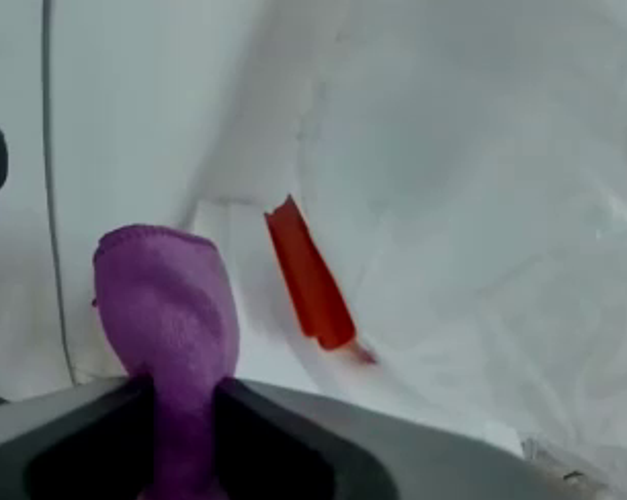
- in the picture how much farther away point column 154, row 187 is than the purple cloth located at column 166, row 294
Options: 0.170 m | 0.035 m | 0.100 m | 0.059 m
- 0.170 m
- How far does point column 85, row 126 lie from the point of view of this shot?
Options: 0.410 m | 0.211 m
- 0.211 m
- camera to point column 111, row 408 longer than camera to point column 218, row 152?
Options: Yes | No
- No
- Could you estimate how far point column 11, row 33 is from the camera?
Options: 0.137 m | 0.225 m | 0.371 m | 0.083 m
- 0.137 m
